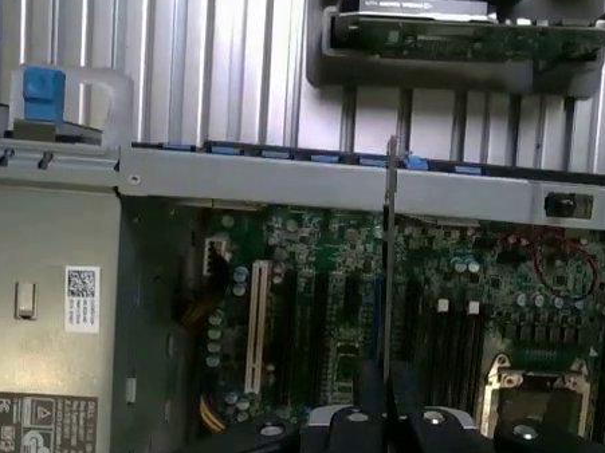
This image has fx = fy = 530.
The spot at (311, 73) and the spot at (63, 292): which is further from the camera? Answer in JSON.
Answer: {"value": "spot at (311, 73)"}
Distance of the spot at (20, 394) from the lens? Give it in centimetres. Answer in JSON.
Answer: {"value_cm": 21.0}
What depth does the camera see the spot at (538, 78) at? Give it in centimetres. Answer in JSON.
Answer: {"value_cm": 36.1}
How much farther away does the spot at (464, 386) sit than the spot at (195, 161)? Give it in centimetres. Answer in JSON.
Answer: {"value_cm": 15.8}
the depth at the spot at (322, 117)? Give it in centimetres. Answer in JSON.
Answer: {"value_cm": 36.5}
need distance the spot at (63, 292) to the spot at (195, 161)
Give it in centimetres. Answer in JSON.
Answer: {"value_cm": 7.2}
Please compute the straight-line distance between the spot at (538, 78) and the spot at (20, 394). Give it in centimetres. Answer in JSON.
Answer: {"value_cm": 35.7}
